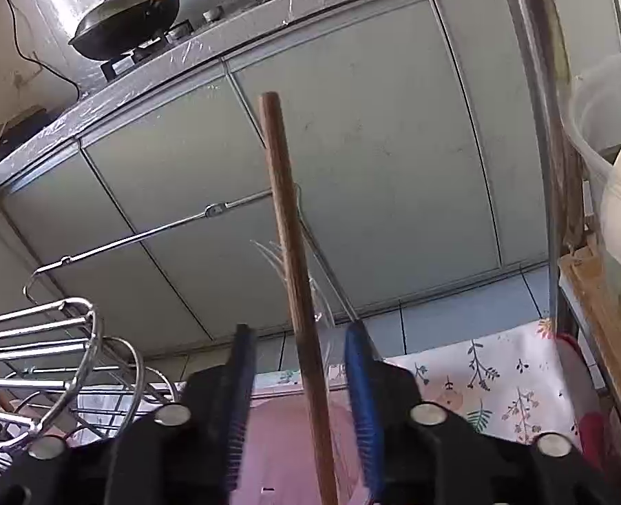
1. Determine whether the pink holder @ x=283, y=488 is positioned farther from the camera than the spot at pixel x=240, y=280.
no
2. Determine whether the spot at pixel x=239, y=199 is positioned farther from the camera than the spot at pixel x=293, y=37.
yes
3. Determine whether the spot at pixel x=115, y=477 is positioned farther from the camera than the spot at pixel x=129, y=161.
no
